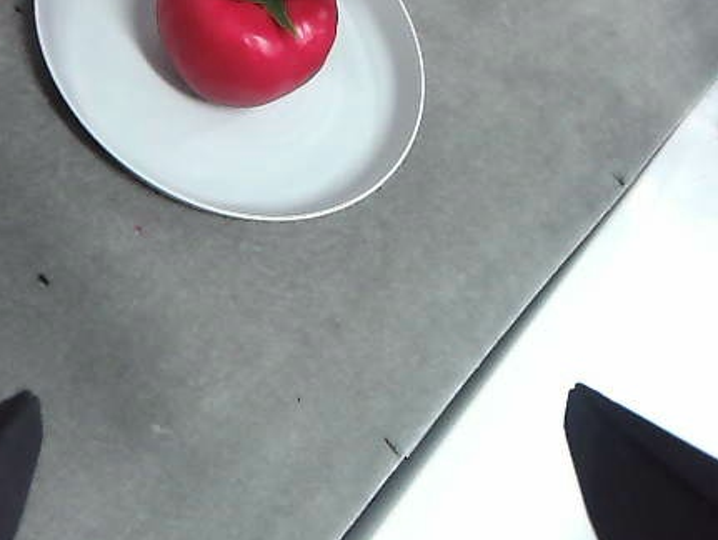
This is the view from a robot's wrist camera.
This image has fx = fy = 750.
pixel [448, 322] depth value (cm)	37
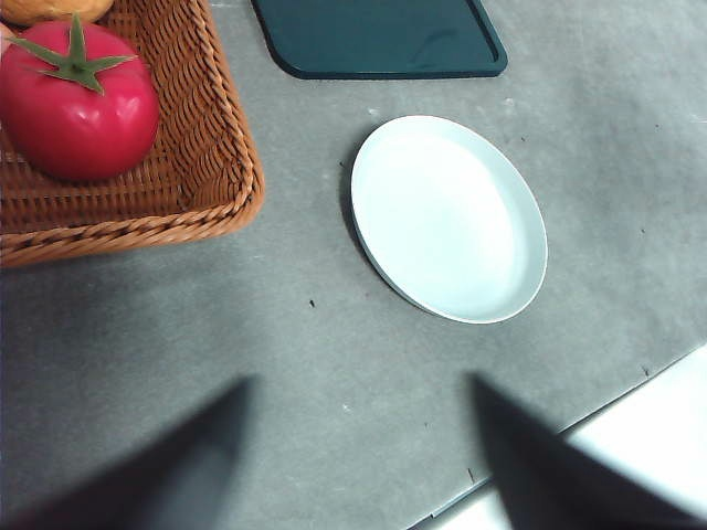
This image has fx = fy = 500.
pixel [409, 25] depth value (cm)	50
